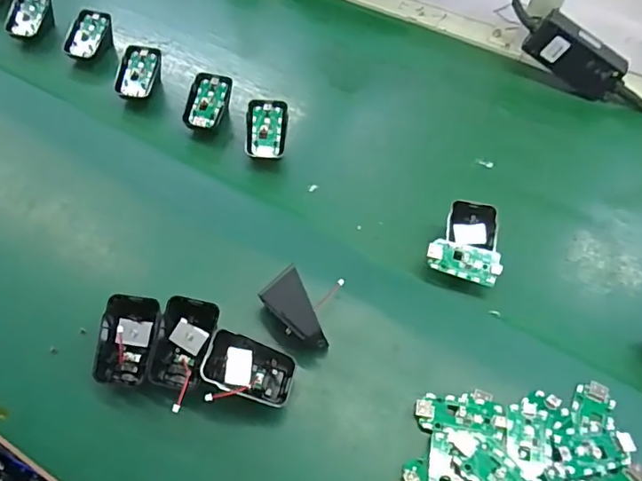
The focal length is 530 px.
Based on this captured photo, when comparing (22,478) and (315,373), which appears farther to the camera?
(22,478)

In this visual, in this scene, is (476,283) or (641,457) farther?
(476,283)

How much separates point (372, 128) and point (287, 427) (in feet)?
1.157

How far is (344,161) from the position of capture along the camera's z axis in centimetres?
57.4

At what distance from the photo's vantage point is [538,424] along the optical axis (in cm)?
40.5

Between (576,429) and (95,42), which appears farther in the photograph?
(95,42)

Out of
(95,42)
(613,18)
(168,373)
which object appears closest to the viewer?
(168,373)

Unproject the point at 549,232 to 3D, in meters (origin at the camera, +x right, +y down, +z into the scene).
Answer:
(0.231, -0.008, 0.552)

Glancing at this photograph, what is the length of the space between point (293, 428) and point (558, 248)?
32.3 centimetres

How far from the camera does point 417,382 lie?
0.431 metres

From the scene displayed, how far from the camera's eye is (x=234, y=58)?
68.5 cm

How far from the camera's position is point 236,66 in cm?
67.1

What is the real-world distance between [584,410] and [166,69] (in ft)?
1.902

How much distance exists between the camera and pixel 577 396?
436 millimetres

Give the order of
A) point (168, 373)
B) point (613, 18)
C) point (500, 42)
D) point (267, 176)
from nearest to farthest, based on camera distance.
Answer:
point (168, 373) < point (267, 176) < point (500, 42) < point (613, 18)

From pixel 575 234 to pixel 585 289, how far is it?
0.225ft

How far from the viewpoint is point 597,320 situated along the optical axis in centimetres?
49.2

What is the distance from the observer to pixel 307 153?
22.63 inches

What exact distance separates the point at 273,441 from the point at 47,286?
0.789ft

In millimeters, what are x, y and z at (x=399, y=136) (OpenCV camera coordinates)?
(89, -119, 610)

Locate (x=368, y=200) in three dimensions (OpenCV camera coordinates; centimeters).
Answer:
(4.8, -4.2, 55.2)

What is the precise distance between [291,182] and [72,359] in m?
0.274

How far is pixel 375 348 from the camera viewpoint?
0.446 m
